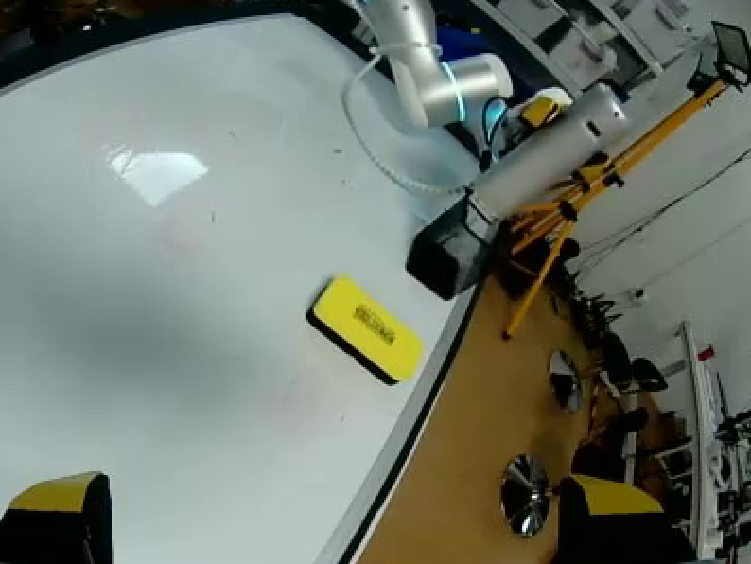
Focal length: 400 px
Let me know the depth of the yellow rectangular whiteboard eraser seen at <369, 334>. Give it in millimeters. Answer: 359mm
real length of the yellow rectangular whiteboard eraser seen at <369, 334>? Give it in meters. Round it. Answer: 0.11m
